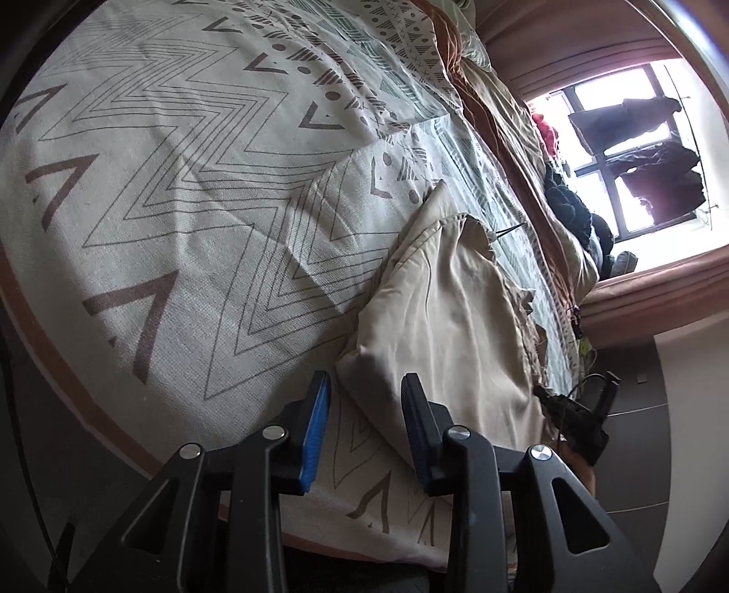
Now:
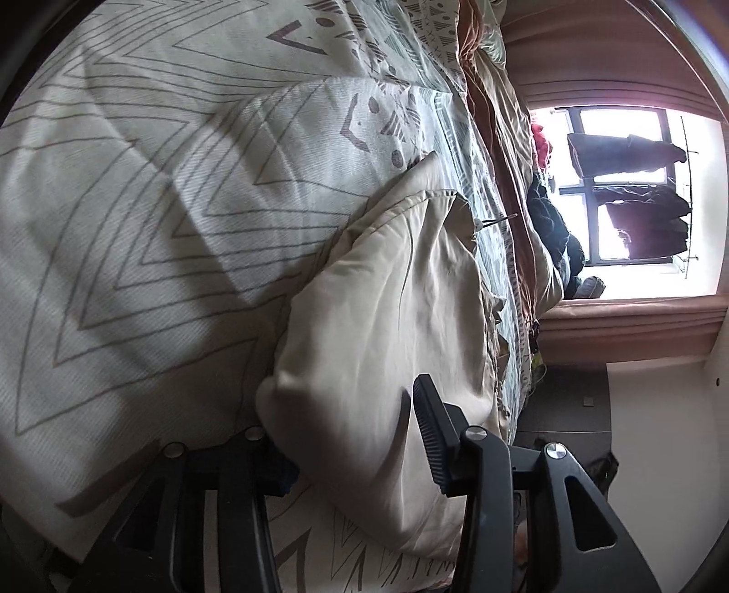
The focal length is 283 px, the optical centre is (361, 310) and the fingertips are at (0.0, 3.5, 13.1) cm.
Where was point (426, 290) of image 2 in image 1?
[456, 295]
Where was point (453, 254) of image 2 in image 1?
[473, 264]
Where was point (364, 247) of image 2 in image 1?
[394, 279]
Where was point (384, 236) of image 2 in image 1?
[406, 269]
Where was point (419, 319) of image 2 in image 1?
[454, 318]
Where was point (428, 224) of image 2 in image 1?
[444, 246]
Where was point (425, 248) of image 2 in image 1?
[444, 267]
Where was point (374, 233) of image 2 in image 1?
[400, 268]
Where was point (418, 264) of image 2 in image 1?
[440, 279]
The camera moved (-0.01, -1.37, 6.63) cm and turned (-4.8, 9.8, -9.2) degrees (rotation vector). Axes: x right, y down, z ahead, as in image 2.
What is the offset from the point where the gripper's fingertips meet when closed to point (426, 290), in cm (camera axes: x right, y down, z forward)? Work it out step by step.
Same point in image 1: (456, 295)
Lens distortion: too large to triangulate
Depth: about 17.9 cm
Right of the camera = (x - centre x) * depth / focal length = (426 - 361) * 17.9 / 283 = 4.1 cm
Down from the camera = (y - centre y) * depth / focal length = (290 - 310) * 17.9 / 283 = -1.3 cm
Offset = (right, down, depth) - fingertips = (4.1, -1.3, 17.9) - (0.0, 3.5, 13.1) = (4.1, -4.8, 4.8) cm
If I closed now, would that point be between the fingertips? no
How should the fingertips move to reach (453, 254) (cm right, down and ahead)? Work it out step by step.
Same point in image 1: (473, 264)
Lens distortion: too large to triangulate
Depth: about 22.7 cm
Right of the camera: about 7.7 cm
Down from the camera: about -4.7 cm
Offset = (right, down, depth) - fingertips = (7.7, -4.7, 22.7) - (0.0, 3.5, 13.1) = (7.7, -8.2, 9.6) cm
If I closed now, would that point be between the fingertips? no
